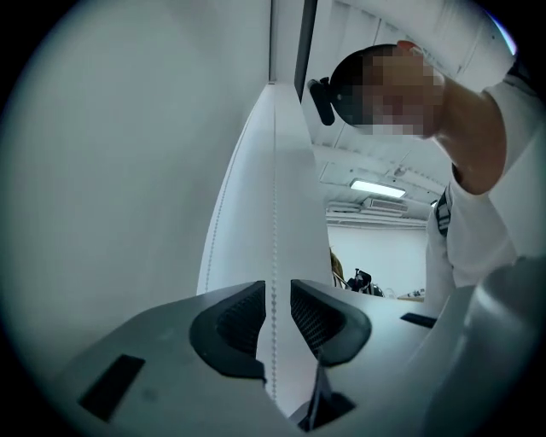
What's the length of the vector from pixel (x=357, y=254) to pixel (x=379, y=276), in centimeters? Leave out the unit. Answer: 74.8
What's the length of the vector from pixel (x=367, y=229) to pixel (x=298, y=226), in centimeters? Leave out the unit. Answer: 332.1
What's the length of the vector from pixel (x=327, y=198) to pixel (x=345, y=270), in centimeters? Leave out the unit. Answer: 155.5
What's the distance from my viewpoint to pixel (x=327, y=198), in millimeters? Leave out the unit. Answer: 2520
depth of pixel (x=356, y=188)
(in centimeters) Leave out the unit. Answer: 171.8
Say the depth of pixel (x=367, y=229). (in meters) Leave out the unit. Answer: 2.705
